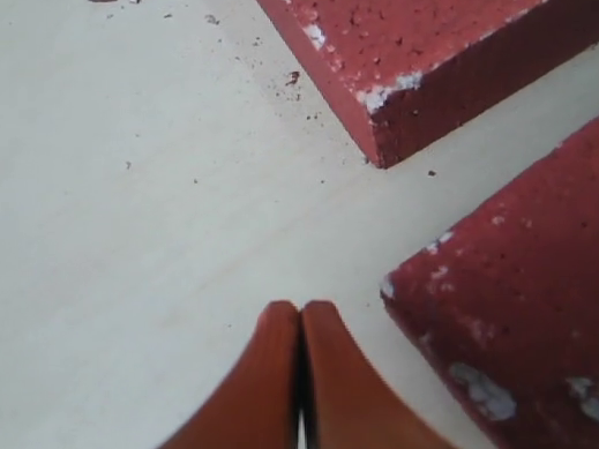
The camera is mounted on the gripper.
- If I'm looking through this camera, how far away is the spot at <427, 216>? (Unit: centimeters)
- approximately 18.8 cm
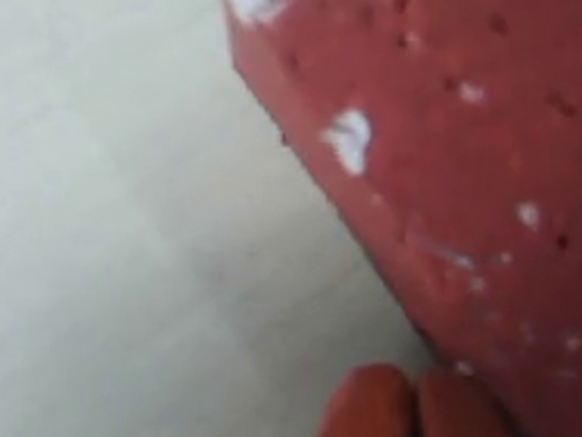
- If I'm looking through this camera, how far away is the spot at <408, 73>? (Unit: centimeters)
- approximately 10.3 cm
